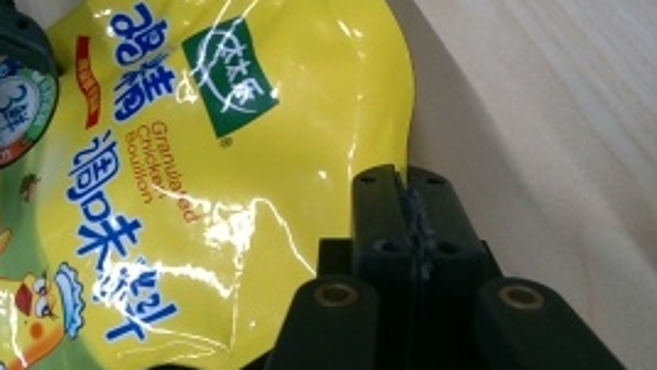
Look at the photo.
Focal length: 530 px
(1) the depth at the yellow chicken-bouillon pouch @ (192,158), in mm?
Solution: 138 millimeters.
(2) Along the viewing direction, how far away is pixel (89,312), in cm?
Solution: 13.8 centimeters.
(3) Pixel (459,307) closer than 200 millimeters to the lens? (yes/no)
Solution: Yes.
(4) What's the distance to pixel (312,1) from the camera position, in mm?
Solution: 138 millimeters.
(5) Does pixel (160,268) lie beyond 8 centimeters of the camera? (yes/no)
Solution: Yes.
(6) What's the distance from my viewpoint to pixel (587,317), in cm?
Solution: 10.9 centimeters.
